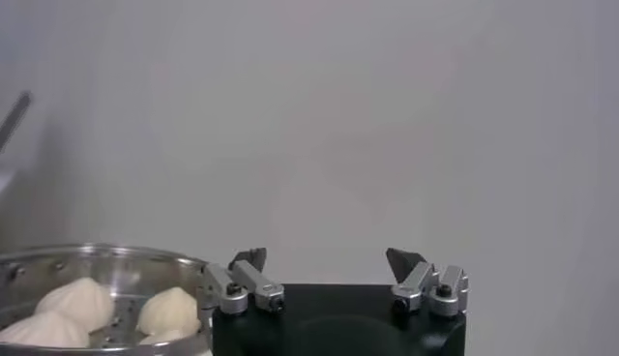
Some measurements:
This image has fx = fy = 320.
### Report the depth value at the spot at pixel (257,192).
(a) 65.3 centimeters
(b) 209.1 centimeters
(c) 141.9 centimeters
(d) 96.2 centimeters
a

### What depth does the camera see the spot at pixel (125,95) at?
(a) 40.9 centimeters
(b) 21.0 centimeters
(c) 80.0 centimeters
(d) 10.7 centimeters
c

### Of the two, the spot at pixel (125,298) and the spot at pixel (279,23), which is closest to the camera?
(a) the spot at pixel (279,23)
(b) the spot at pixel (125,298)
b

